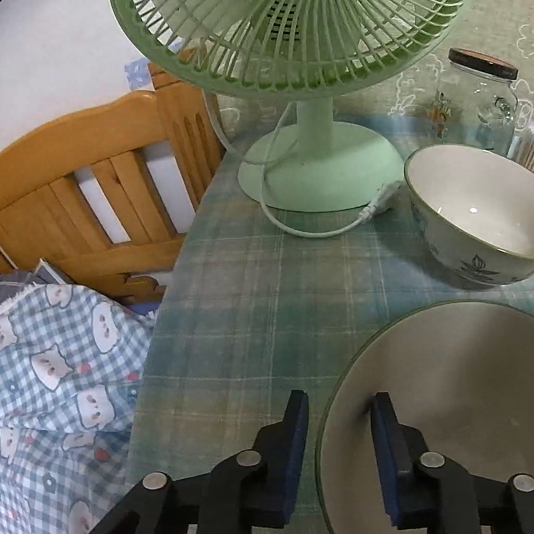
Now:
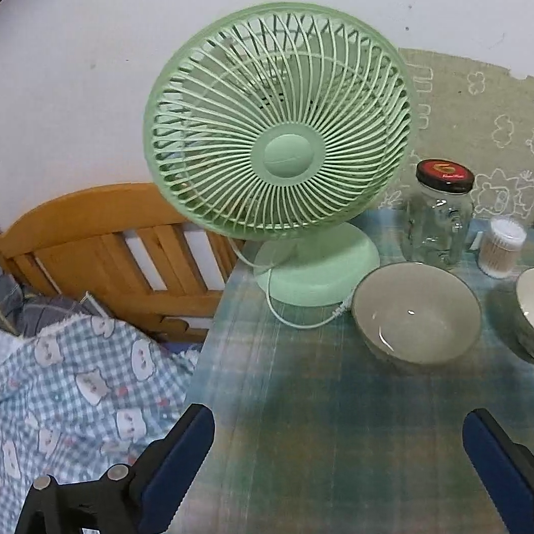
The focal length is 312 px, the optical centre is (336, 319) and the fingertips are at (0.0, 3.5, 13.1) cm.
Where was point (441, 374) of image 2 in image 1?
[516, 290]
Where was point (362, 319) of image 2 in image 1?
[423, 199]
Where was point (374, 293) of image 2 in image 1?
[430, 173]
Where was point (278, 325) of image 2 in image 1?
[280, 236]
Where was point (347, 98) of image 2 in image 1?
out of view
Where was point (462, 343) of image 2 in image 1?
out of view
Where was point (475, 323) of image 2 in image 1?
out of view
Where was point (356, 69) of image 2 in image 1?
out of view
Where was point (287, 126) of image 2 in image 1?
out of view
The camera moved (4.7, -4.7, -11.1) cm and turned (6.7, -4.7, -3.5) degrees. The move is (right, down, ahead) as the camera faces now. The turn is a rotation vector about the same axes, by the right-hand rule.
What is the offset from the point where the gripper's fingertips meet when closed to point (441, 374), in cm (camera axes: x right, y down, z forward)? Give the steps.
Same point in image 1: (516, 290)
Lens distortion: too large to triangulate
Depth: about 31.5 cm
Right of the camera: about 11.2 cm
Down from the camera: about 5.9 cm
From the fingertips = (right, down, depth) - fingertips = (11.2, 5.9, 31.5) - (0.0, 3.5, 13.1) = (11.2, 2.4, 18.4) cm
Would the fingertips close on that exact spot? no
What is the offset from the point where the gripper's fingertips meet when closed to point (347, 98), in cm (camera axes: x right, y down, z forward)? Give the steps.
Same point in image 1: out of view, so can't triangulate
Depth: about 17.4 cm
Right of the camera: about 0.7 cm
Down from the camera: about -15.1 cm
From the fingertips = (right, down, depth) - fingertips = (0.7, -15.1, 17.4) - (0.0, 3.5, 13.1) = (0.7, -18.6, 4.3) cm
Would the fingertips close on that exact spot? no
